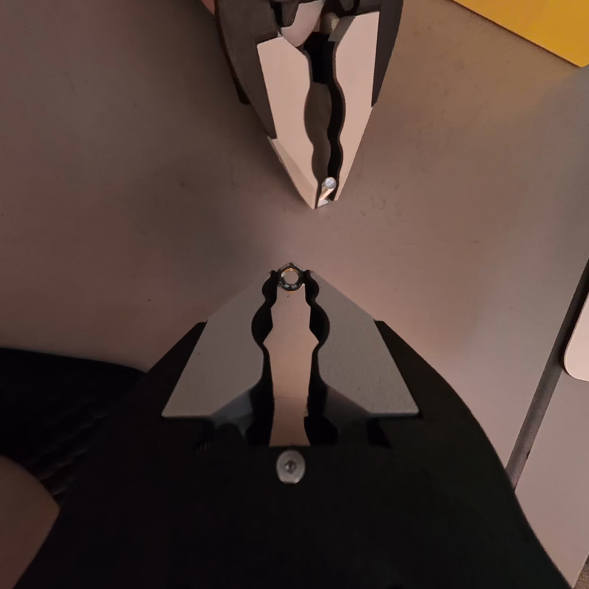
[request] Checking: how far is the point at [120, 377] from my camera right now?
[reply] 199 mm
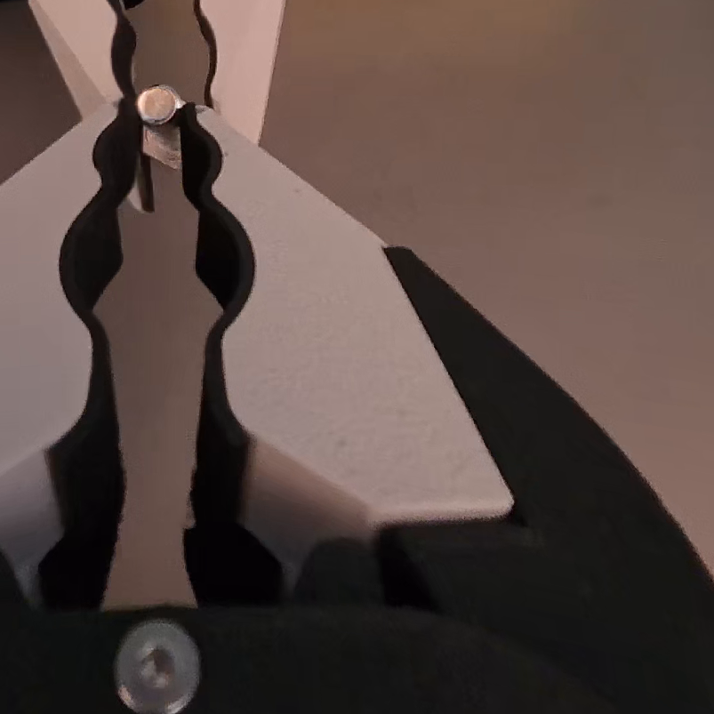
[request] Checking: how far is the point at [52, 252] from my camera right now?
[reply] 86 mm
